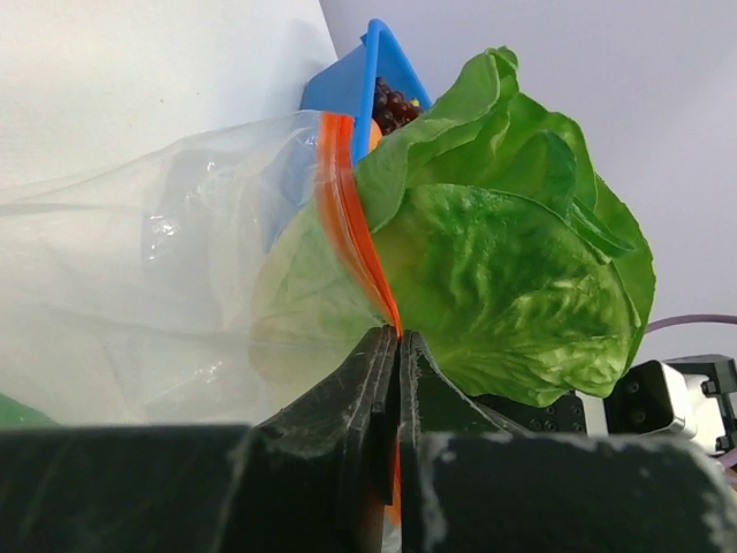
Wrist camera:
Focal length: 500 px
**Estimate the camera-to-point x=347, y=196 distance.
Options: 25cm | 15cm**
15cm

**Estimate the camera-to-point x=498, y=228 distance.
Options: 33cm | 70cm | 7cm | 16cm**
16cm

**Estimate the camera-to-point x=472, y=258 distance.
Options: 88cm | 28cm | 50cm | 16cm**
16cm

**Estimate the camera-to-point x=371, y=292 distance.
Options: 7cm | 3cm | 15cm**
15cm

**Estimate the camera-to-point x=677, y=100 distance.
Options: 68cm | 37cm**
68cm

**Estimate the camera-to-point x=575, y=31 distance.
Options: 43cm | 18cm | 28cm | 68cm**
68cm

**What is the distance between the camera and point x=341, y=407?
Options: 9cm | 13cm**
9cm

